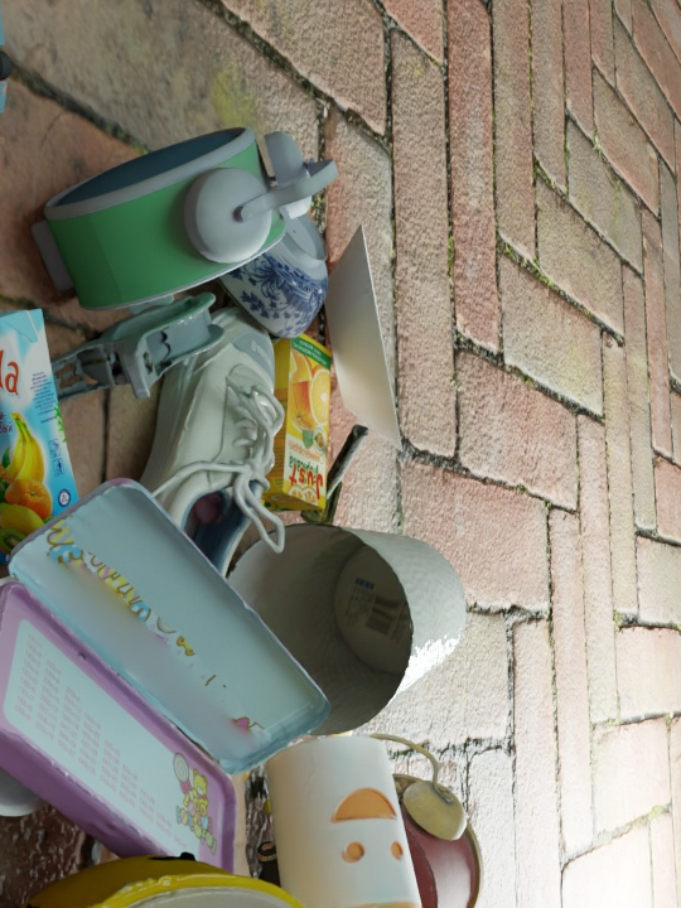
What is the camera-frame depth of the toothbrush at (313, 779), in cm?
82.7
